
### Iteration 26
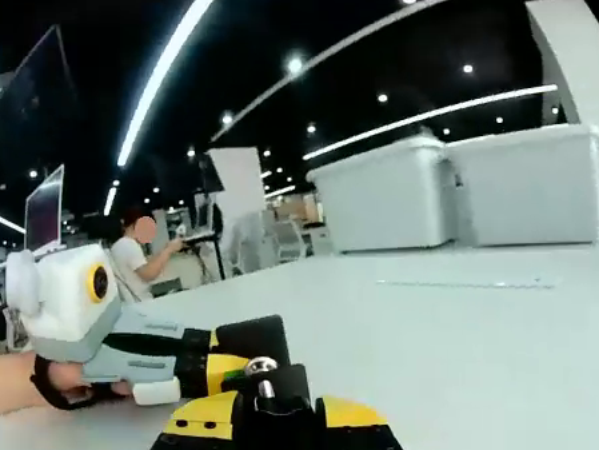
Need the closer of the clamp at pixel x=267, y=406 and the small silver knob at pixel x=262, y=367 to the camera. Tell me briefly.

It's the clamp.


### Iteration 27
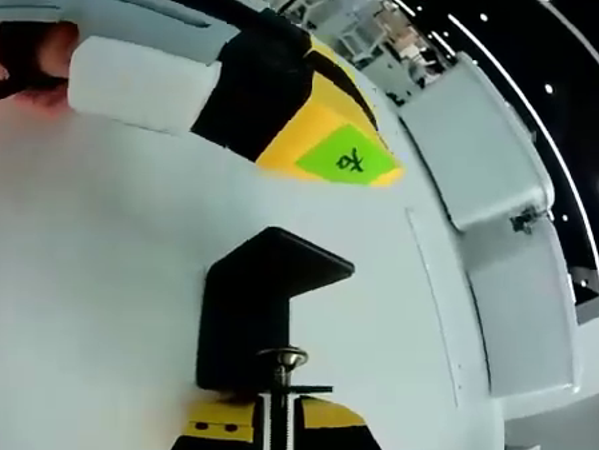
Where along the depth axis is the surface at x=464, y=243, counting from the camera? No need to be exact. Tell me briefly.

About 69 cm from the camera.


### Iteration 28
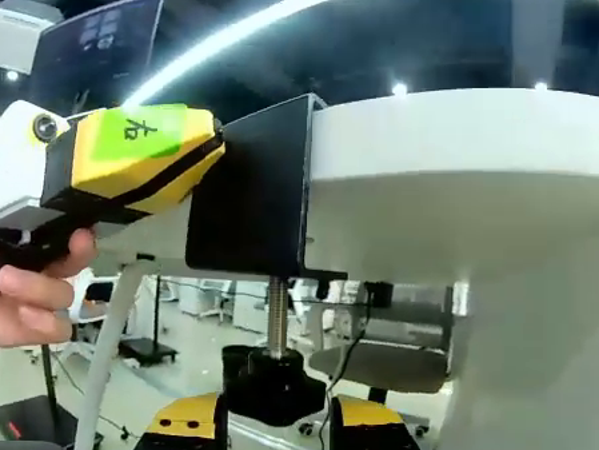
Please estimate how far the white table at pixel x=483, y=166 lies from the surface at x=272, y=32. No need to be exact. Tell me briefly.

Just about 293 cm.

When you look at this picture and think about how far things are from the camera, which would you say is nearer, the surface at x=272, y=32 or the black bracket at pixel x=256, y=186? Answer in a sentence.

The black bracket at pixel x=256, y=186 is closer to the camera.

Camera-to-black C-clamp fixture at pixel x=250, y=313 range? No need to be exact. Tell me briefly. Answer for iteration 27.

The depth is 13 cm.


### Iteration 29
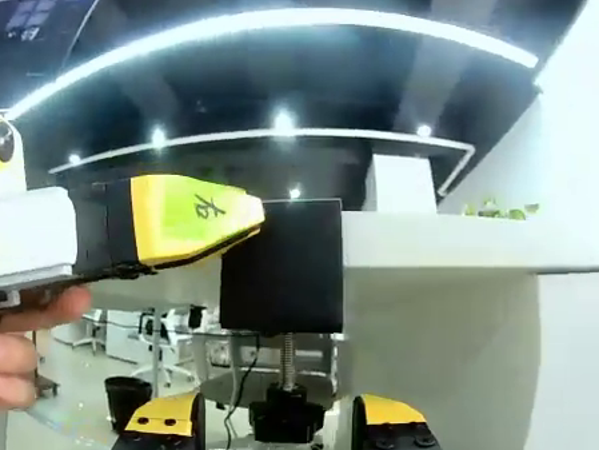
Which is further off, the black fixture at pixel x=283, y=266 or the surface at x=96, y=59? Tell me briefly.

The surface at x=96, y=59, it's more distant.

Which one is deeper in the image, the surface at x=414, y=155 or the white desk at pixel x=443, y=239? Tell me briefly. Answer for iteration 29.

The surface at x=414, y=155 sits farther back.

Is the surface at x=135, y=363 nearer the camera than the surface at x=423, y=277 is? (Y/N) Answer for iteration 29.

N

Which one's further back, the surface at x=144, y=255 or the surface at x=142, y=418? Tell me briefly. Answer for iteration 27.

That would be the surface at x=144, y=255.

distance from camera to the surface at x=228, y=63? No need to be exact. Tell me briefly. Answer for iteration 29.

The surface at x=228, y=63 sits about 239 cm away.

